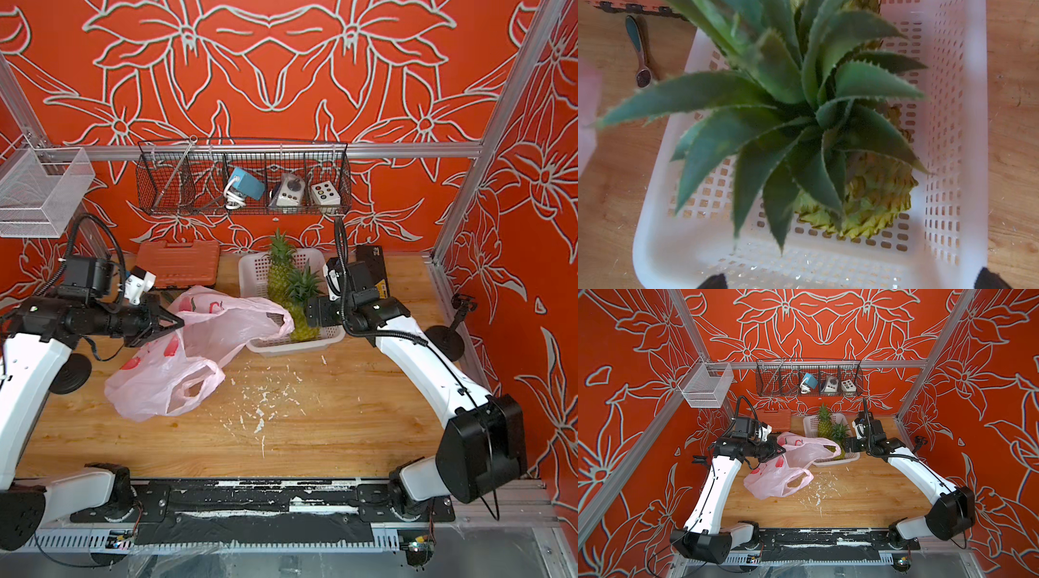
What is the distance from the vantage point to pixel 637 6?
0.459m

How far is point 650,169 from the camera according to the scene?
0.404 meters

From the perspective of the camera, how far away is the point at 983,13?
7.33 inches

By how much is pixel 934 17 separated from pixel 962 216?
23.1cm

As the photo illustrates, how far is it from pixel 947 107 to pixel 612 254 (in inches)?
17.12

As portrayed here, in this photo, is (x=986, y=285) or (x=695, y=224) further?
(x=695, y=224)

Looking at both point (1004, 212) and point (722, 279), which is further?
point (1004, 212)

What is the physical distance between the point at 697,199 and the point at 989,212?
0.938 feet

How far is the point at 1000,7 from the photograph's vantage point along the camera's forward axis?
285mm

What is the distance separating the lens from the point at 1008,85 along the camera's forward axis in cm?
26.0

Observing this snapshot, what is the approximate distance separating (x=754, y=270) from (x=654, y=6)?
0.406 meters

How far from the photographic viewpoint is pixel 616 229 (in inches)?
15.68

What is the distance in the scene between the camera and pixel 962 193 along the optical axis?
0.549ft

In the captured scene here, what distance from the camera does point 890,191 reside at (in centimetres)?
17.1

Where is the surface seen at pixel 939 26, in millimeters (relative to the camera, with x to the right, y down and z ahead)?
(146, -122, 272)

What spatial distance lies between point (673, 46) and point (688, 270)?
34.2cm

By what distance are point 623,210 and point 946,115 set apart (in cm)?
41.8

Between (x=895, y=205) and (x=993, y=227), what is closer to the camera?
(x=895, y=205)

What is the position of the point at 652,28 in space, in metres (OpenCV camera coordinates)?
(-0.251, -0.179, 0.485)

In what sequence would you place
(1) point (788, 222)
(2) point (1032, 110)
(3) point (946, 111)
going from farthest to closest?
(2) point (1032, 110) → (3) point (946, 111) → (1) point (788, 222)

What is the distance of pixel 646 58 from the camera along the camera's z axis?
46.2 centimetres

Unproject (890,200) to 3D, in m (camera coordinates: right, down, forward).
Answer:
(0.056, 0.035, 0.176)

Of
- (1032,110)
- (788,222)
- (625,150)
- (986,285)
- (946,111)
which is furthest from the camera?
(625,150)
